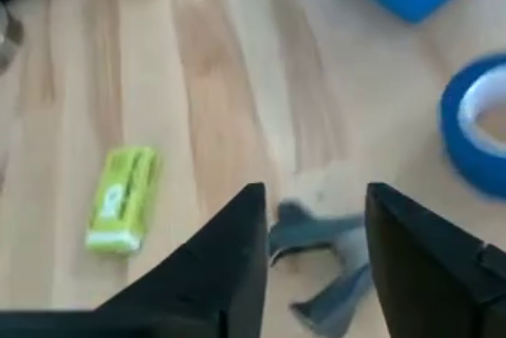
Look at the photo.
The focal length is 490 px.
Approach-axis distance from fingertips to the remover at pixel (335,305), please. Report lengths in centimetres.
6.1 cm

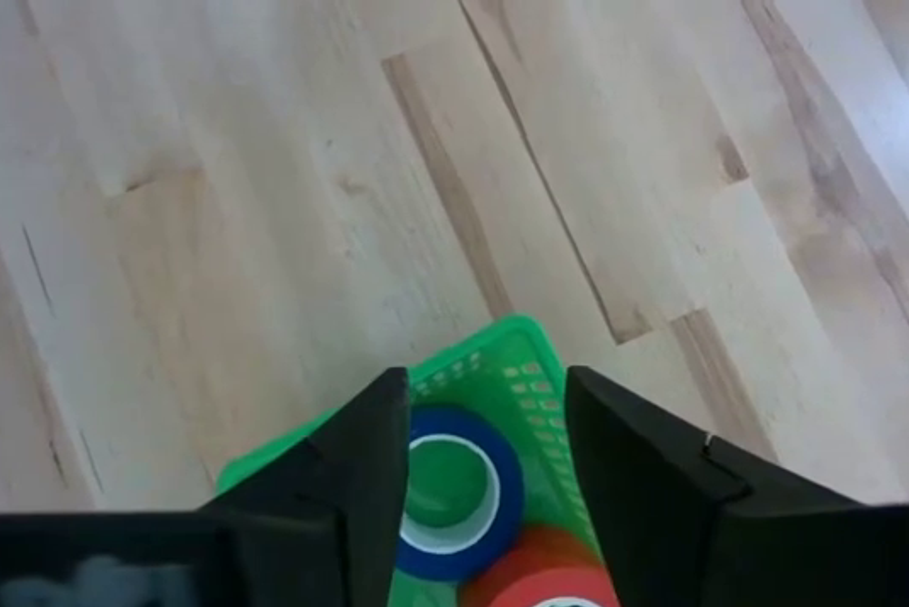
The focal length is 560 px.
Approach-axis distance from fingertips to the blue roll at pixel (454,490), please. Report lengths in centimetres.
8.6 cm

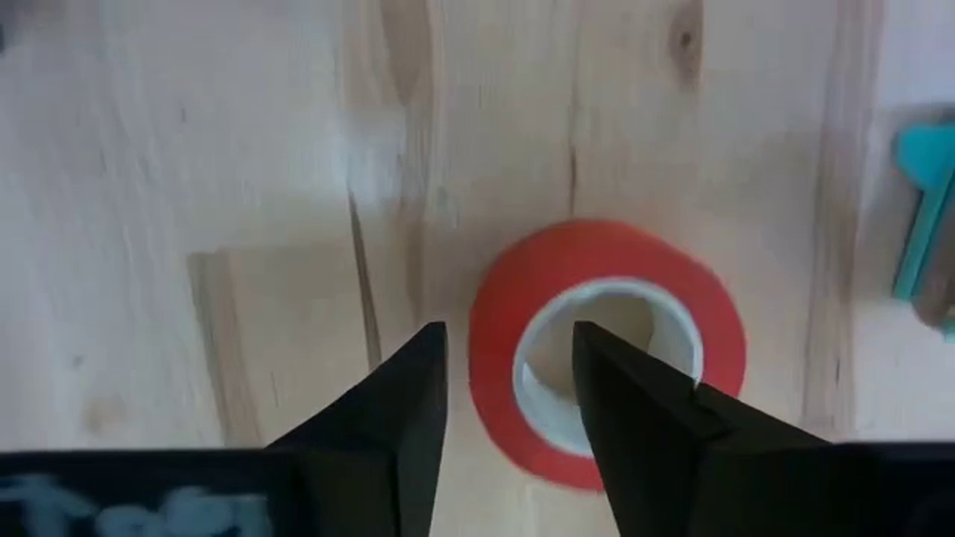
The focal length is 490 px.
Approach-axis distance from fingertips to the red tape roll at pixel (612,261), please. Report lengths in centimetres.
1.4 cm

